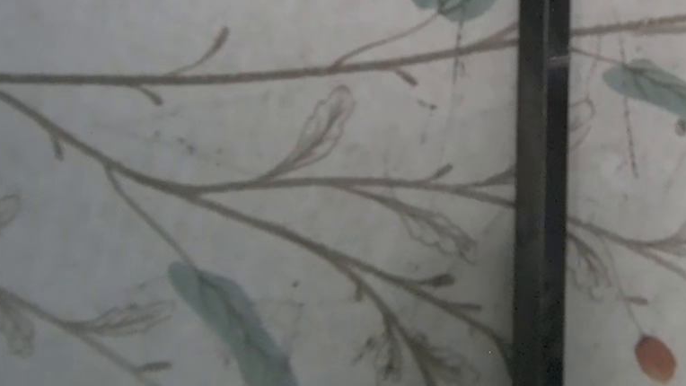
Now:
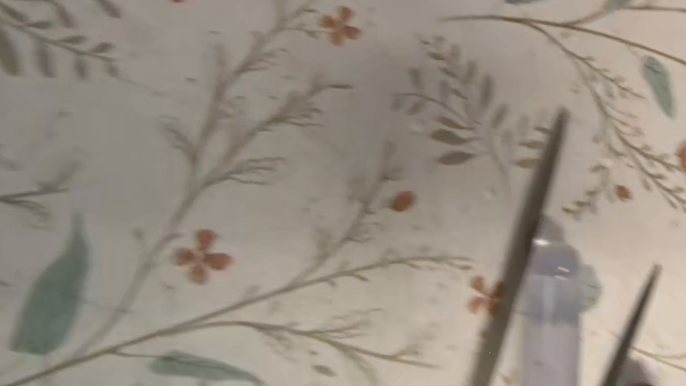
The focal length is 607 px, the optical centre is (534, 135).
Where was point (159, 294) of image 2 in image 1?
out of view
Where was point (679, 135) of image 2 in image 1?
out of view
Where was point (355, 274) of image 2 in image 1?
out of view
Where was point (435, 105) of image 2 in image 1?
out of view
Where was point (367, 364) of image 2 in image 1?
out of view
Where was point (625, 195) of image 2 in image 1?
out of view
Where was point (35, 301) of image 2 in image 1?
out of view
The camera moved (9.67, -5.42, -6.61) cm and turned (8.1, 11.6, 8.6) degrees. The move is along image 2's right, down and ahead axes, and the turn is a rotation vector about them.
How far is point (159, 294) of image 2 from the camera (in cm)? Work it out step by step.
Same point in image 1: out of view, so can't triangulate
Depth ≈ 16.9 cm
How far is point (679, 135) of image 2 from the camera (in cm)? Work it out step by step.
Same point in image 1: out of view, so can't triangulate
Depth ≈ 22.1 cm
